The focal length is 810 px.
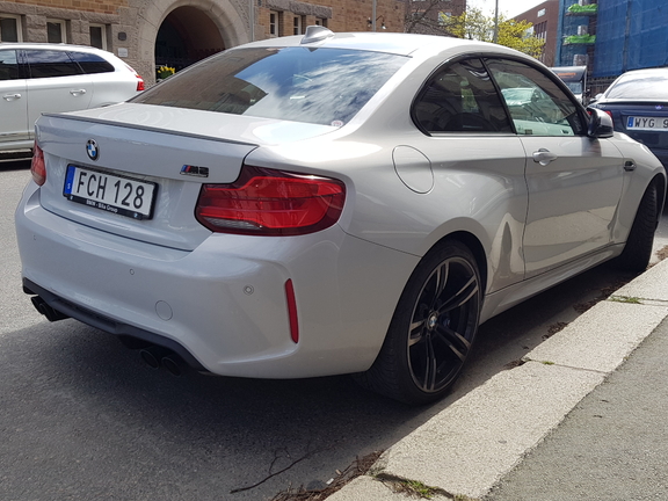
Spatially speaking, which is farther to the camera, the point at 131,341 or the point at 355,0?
the point at 355,0

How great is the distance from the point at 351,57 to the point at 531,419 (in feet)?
5.76

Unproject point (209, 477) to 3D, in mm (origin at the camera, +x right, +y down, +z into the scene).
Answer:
(-426, 774, 2766)

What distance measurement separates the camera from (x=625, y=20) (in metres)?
56.7

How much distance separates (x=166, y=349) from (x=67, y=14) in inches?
790

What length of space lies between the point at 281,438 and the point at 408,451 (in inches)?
21.0

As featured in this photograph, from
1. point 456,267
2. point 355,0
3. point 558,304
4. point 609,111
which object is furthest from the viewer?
point 355,0

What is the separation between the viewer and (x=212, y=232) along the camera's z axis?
9.15 feet

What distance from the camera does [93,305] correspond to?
3.09 meters

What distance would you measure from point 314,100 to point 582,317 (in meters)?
2.06

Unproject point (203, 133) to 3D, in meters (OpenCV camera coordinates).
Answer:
(-0.47, -0.42, 2.90)

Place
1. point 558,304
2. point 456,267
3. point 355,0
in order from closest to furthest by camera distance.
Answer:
1. point 456,267
2. point 558,304
3. point 355,0

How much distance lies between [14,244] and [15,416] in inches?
130

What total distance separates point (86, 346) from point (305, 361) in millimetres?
1550

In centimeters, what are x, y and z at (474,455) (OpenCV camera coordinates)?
(49, 71, 281)

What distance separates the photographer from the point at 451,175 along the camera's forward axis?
11.0 ft

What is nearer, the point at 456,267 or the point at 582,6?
the point at 456,267

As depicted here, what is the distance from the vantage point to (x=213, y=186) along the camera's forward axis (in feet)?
9.15

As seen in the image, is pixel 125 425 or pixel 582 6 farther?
pixel 582 6

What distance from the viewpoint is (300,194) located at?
274cm

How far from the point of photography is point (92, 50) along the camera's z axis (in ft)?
42.0

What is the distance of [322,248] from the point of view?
108 inches

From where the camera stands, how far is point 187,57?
29.7m
